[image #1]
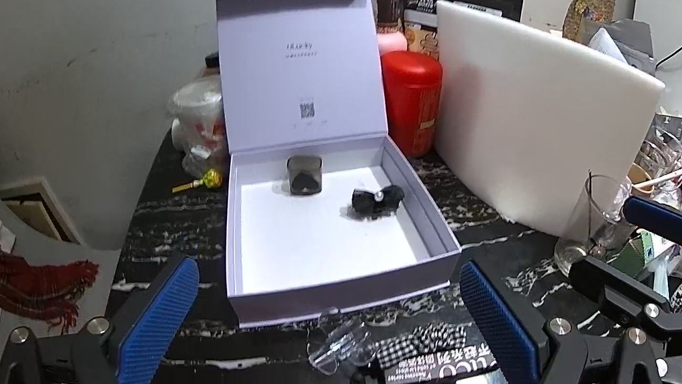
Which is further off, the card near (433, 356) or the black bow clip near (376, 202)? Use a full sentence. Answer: Comparing the card near (433, 356) with the black bow clip near (376, 202), the object at greater depth is the black bow clip.
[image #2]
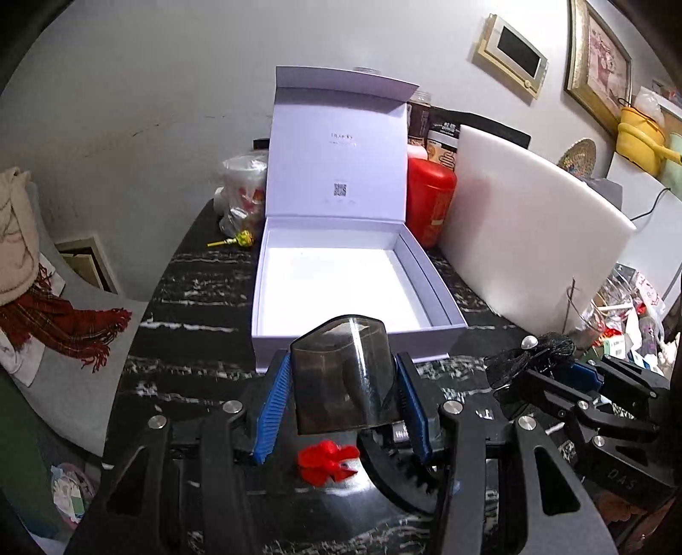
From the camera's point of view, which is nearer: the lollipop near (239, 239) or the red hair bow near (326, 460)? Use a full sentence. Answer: Between the red hair bow near (326, 460) and the lollipop near (239, 239), the nearer to the camera turns out to be the red hair bow.
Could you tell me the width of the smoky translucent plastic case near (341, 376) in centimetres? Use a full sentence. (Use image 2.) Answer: To fit around the smoky translucent plastic case near (341, 376), the fingers should spread 4.4 centimeters.
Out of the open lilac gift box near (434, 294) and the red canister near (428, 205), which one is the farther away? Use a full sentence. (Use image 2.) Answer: As for the open lilac gift box near (434, 294) and the red canister near (428, 205), the farther away is the red canister.
